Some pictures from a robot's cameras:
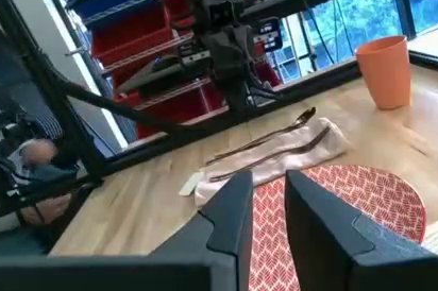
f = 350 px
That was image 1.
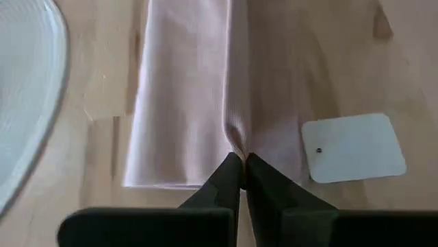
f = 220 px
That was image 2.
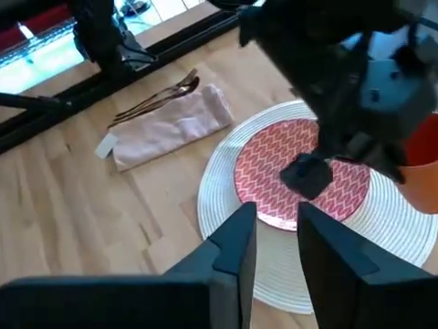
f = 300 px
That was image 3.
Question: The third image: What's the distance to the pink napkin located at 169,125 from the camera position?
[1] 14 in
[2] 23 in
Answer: [2]

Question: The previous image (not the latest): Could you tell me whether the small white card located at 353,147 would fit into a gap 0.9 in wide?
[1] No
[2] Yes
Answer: [1]

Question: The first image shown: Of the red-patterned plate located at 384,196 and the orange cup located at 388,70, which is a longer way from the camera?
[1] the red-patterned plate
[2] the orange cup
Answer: [2]

